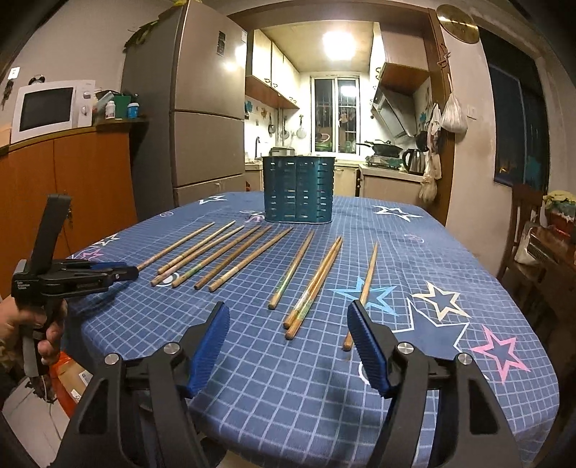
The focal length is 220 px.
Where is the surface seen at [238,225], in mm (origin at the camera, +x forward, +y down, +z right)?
(453, -42, -100)

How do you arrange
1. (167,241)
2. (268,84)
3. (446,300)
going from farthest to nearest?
(268,84)
(167,241)
(446,300)

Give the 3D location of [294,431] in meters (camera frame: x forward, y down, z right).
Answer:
(0.094, 0.106, 0.004)

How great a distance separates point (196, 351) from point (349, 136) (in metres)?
3.721

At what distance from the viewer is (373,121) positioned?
9.298 ft

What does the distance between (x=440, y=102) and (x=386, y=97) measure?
0.854 m

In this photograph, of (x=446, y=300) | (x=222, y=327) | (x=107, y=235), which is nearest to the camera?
(x=222, y=327)

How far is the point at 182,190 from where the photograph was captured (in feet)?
2.905

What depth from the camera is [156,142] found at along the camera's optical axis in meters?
0.824

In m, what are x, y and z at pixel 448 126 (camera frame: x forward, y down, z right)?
(0.893, -0.689, 0.936)

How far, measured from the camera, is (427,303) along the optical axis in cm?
19.7

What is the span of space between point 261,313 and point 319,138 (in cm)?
362.1

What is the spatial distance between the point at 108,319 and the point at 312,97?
3.789m

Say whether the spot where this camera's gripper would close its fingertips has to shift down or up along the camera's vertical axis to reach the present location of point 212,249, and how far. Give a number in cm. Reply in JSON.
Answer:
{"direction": "up", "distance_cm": 3.0}

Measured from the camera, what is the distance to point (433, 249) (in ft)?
1.075

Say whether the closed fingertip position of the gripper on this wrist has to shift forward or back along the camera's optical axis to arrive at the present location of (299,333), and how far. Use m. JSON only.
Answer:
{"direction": "forward", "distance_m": 0.046}

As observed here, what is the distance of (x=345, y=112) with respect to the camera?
3.014m

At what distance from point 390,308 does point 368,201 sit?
0.554 meters

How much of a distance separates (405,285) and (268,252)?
19.6 centimetres

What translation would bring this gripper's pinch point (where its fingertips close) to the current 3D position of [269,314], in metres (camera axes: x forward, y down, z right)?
(0.070, 0.027, -0.018)

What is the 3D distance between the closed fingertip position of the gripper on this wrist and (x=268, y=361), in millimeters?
53

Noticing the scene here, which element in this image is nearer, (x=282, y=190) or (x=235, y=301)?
(x=235, y=301)

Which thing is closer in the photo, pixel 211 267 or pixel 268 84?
pixel 211 267

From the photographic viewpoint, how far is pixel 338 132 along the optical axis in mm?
3186

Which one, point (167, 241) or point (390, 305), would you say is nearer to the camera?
point (390, 305)

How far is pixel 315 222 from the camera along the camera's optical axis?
0.457 metres

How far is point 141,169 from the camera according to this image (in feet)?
3.018
